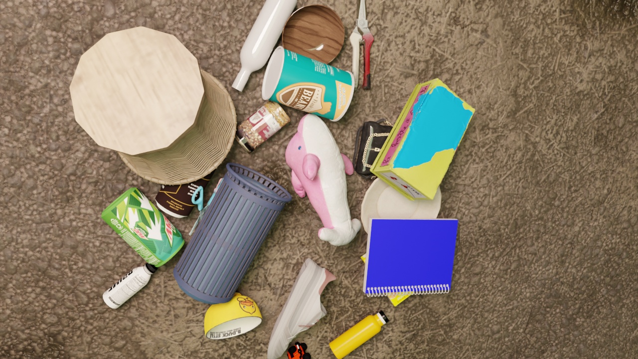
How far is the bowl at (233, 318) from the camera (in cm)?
94.9
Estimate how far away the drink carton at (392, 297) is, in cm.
102.6
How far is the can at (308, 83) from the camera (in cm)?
85.5
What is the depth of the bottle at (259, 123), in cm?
88.8
